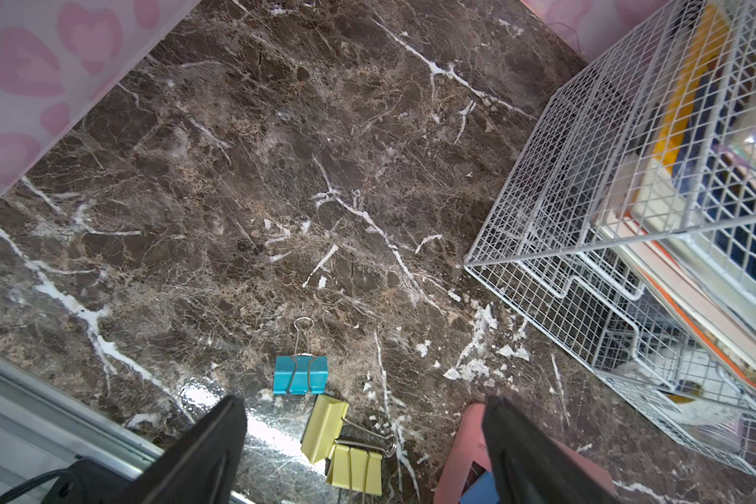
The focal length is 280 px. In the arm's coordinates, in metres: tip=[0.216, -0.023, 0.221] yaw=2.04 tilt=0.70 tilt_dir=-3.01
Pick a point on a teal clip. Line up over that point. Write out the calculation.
Teal clip: pixel (300, 375)
Spot straight below the gripper: (311, 341)
Error right in the image ≈ -0.011 m
Error up in the image ≈ -0.027 m
Image right, in the arm's axes = (cos(yaw), sin(yaw)) = (cos(2.04), sin(2.04)) = (-0.452, 0.892)
Image up, in the arm's axes = (-sin(yaw), cos(yaw)) = (-0.892, -0.452)
Move = error right · image right + error up · image up = -0.011 · (-0.452, 0.892) + (-0.027) · (-0.892, -0.452) = (0.029, 0.002) m
Goal = tip + move = (0.216, -0.023) + (0.029, 0.002) = (0.245, -0.021) m
Distance to move = √(0.029² + 0.002²) = 0.029 m
Lined up already (within 0.02 m)? 0.029 ≥ 0.02, so no
